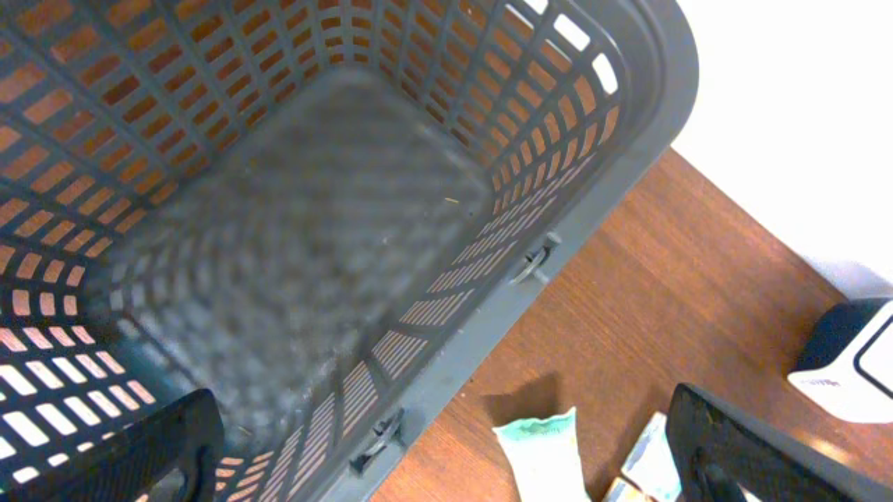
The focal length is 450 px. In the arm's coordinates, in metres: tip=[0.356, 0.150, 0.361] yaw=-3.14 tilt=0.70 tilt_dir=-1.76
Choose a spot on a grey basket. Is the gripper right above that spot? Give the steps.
Grey basket: at (311, 176)
Where the gripper would land: (407, 384)
Gap right in the picture ≈ -0.083 m
Gap up in the picture ≈ 0.186 m
Picture right, in the arm's axes = (cos(yaw), sin(yaw)) = (cos(-3.14), sin(-3.14)) = (-1.000, -0.002)
Picture up, in the arm's axes = (-sin(yaw), cos(yaw)) = (0.002, -1.000)
Move = gap right × picture right + gap up × picture up = -0.083 × (-1.000, -0.002) + 0.186 × (0.002, -1.000) = (0.083, -0.186) m
Target = tip + move = (0.356, 0.150) + (0.083, -0.186) = (0.439, -0.036) m
Length of the move = √(0.083² + (-0.186)²) = 0.204 m
Lined up (within 0.02 m)? 0.204 ≥ 0.02, so no
